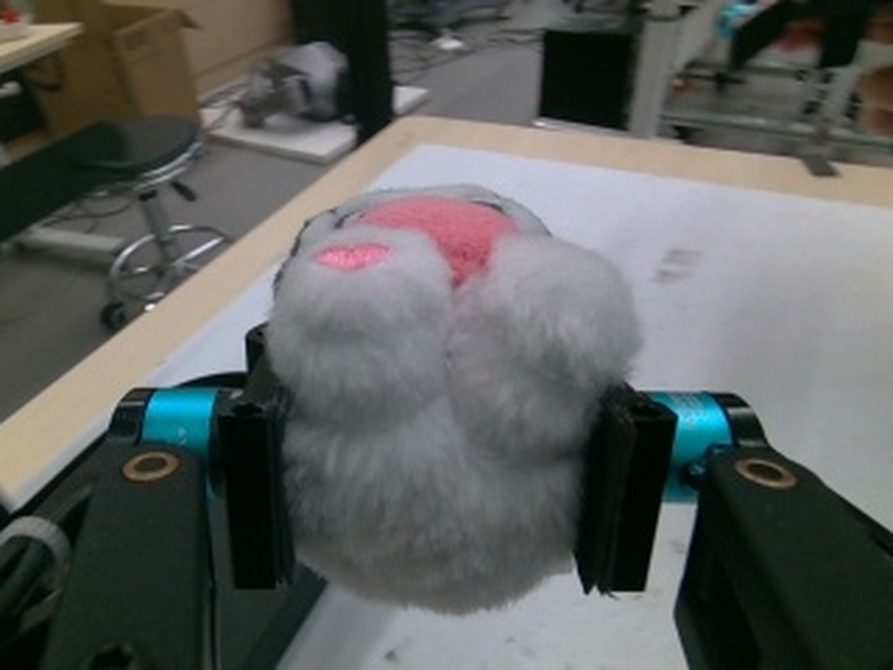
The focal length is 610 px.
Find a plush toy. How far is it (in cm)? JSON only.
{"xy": [453, 341], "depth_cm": 8.3}
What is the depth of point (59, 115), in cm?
225.0
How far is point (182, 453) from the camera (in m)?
0.076
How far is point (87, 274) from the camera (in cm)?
178.4
